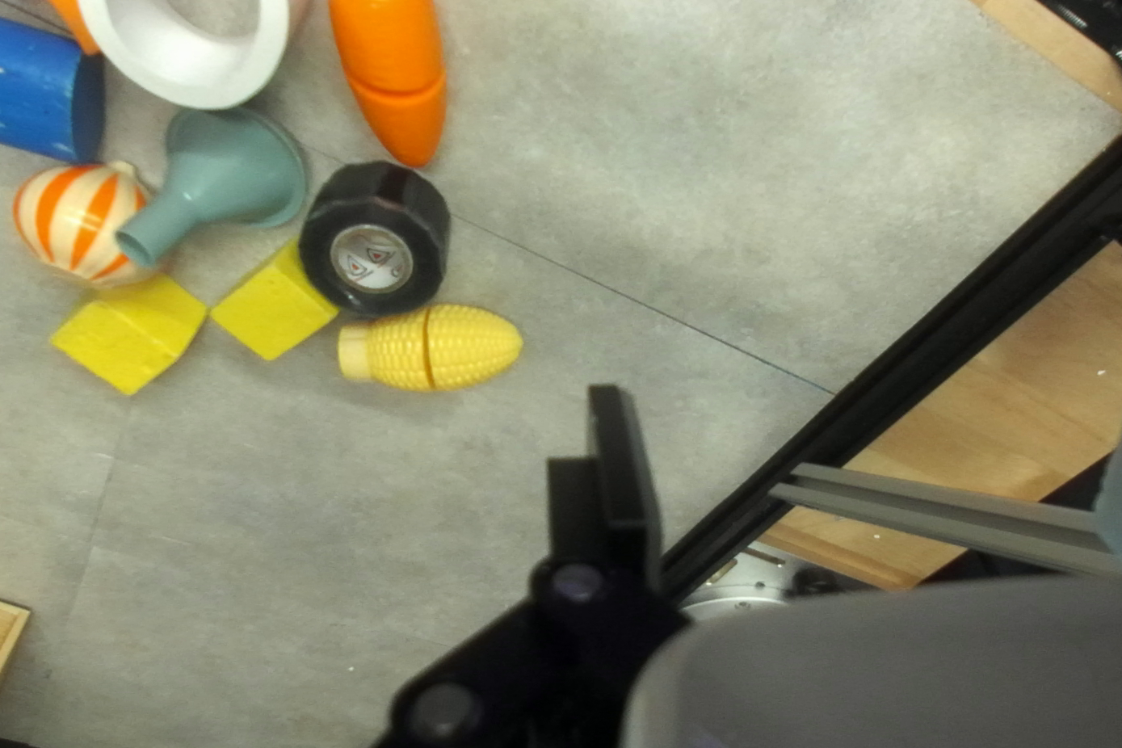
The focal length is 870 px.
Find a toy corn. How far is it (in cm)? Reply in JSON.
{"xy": [432, 347], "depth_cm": 36.2}
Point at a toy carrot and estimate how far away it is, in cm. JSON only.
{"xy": [392, 62], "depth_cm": 28.0}
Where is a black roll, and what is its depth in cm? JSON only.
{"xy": [376, 237], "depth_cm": 32.8}
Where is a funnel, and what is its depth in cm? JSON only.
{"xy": [220, 174], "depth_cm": 32.0}
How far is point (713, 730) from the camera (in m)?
0.071
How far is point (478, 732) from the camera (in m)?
0.093
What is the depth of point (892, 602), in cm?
8.2
